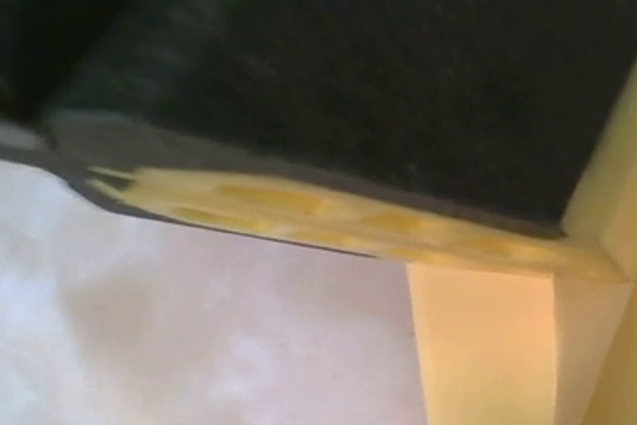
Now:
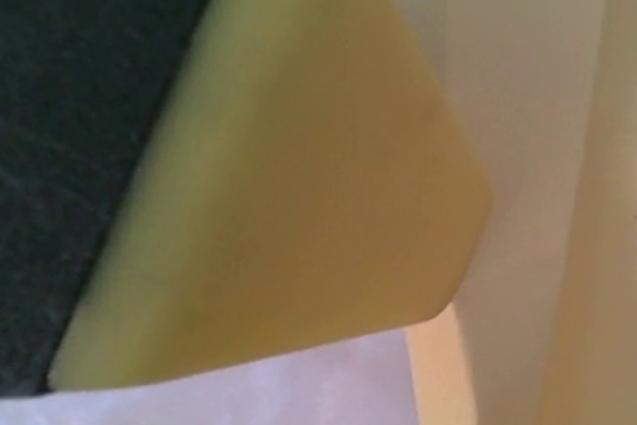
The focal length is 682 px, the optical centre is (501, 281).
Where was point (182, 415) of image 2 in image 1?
[188, 270]
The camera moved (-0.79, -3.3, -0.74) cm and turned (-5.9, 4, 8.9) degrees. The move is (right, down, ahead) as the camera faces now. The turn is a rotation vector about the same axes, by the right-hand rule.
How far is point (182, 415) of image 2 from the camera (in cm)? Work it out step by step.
Same point in image 1: (188, 270)
Lens distortion: small
With the camera's turn undone = (188, 270) rotated by (5.9, -4, -8.9) degrees = (124, 252)
Parallax in y = 252 − 415 = -163 px
Pixels from centre = 252 − 281 = -29 px
Depth = (focal length × move down − pixels from centre × move ahead) / parallax = (682 × (-3.3) − (-29) × (-0.74)) / (-163) = (-2250.6 − 21.46) / (-163) = -2272.06 / (-163) = 13.9 cm
